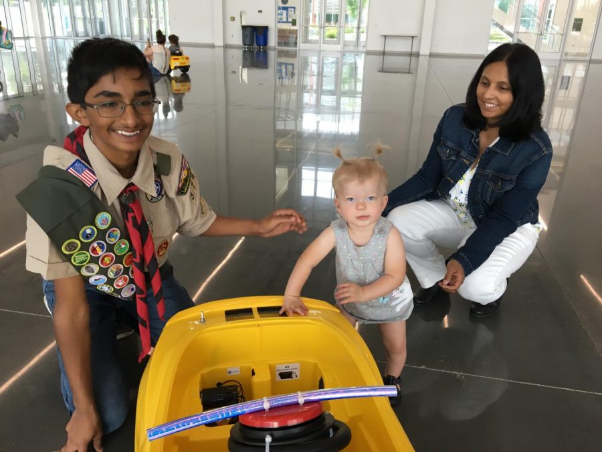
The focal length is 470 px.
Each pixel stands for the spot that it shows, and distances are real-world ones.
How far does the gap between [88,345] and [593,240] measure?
280 cm

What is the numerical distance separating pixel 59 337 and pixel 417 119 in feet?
17.1

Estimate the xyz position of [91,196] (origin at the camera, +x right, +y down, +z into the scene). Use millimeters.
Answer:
(-548, -77, 1216)

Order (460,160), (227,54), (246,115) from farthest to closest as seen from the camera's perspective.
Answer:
(227,54)
(246,115)
(460,160)

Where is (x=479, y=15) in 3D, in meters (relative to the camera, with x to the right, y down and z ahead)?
(5.99, -7.08, 15.63)

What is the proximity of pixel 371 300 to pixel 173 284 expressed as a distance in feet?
2.44

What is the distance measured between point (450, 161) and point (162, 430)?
5.48ft

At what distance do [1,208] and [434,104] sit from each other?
5748 mm

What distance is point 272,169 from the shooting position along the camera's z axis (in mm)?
3828

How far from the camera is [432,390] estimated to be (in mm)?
1603

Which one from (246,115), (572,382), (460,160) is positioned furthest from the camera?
(246,115)

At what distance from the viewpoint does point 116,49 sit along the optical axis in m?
1.17

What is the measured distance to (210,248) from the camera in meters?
2.54

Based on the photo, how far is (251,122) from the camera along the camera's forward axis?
213 inches

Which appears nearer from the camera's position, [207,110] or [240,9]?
[207,110]

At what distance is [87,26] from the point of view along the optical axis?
19703mm

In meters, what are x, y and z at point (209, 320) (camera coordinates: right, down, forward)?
(-0.25, 0.26, 1.26)

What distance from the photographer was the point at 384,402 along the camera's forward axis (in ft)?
3.31

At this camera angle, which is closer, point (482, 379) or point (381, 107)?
point (482, 379)

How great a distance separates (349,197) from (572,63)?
17.4 m

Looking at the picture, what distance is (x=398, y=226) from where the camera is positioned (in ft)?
6.92

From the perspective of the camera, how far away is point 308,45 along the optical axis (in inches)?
690

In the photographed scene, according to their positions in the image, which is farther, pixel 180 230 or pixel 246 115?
pixel 246 115
